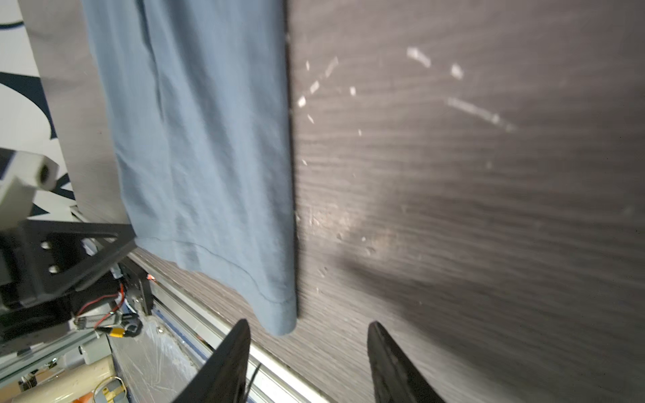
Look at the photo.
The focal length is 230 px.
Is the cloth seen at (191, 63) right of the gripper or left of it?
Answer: left
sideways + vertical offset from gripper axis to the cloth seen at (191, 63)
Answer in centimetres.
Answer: You'd move 7 cm left and 10 cm up.
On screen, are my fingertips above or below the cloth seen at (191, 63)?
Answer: The fingertips appear below the cloth seen at (191, 63) in the frame.
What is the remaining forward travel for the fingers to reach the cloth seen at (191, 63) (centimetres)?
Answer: 9 cm along the approach axis.
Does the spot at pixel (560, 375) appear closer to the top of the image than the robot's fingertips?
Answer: No.
